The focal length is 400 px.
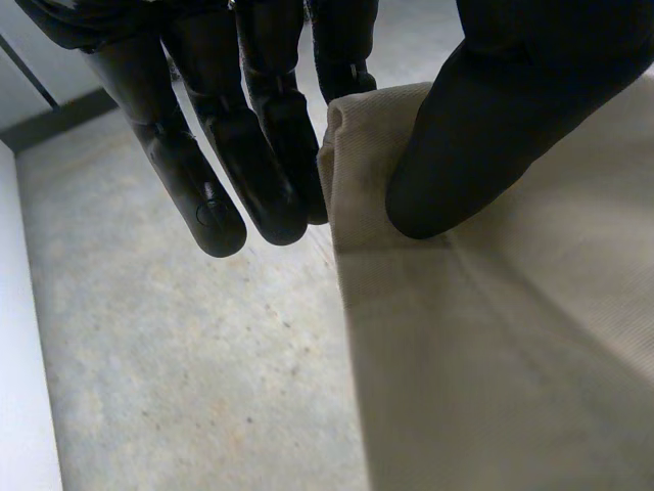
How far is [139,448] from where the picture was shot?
639 mm

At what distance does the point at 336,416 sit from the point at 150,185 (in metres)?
0.70

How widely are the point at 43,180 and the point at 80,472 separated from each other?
0.76 metres

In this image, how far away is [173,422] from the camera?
2.148 ft

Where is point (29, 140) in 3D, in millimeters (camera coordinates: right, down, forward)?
(-823, -299, 1095)

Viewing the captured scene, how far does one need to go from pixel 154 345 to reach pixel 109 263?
0.24 metres

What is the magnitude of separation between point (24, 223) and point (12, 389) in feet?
1.60

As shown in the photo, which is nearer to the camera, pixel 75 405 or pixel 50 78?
pixel 75 405

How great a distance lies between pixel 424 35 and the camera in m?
1.15

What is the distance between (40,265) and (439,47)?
113.7 cm

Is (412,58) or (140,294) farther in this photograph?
(412,58)

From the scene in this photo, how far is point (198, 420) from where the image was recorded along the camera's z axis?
65.1 centimetres

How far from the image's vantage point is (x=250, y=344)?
713 mm

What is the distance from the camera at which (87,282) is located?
83.7cm

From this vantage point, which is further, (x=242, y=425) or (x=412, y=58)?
(x=412, y=58)

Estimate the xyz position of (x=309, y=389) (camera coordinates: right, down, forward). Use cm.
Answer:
(-3.1, 22.9, 65.6)

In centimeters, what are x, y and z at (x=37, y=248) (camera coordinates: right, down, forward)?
(-66.4, -0.2, 90.7)

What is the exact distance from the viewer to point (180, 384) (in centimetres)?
69.0

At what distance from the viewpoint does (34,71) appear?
101.4 centimetres

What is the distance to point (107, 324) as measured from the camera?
30.47 inches

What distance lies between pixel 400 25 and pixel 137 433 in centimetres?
123.2

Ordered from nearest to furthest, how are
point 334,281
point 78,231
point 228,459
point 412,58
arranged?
point 228,459 < point 334,281 < point 78,231 < point 412,58

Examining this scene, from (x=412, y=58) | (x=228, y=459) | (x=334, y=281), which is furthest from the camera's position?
(x=412, y=58)
